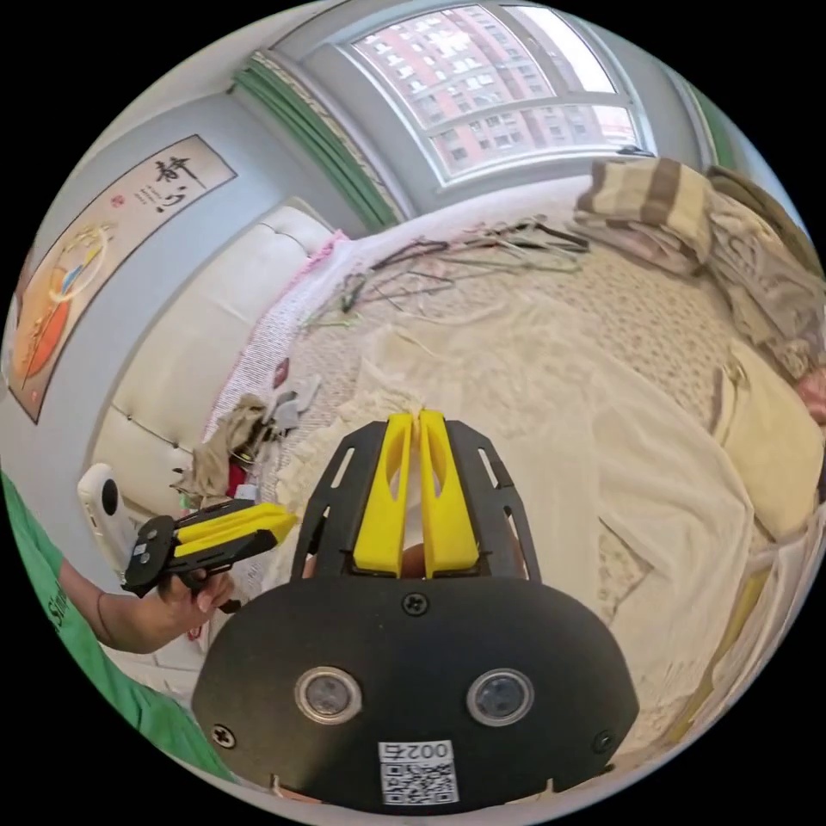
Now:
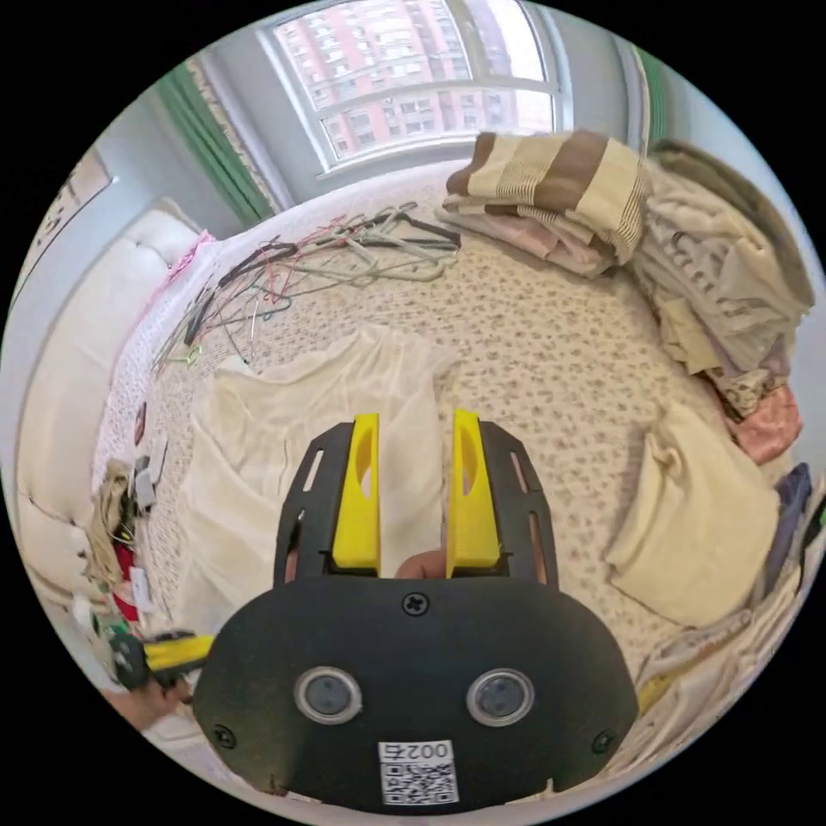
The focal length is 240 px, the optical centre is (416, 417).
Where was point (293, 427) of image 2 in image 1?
[479, 358]
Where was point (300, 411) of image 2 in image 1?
[484, 348]
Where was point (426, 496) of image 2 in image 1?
[589, 398]
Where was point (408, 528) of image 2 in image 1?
[577, 418]
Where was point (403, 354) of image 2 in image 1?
[561, 316]
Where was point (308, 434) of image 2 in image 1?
[494, 361]
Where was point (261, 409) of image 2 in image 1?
[445, 348]
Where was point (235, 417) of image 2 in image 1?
[415, 356]
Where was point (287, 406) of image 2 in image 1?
[471, 346]
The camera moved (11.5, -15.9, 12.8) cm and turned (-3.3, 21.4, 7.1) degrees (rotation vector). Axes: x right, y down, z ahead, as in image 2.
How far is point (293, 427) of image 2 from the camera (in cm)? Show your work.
Same point in image 1: (479, 358)
Lens distortion: too large to triangulate
Depth ≈ 32.5 cm
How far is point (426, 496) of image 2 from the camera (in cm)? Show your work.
Same point in image 1: (589, 398)
Lens distortion: too large to triangulate
Depth ≈ 25.3 cm
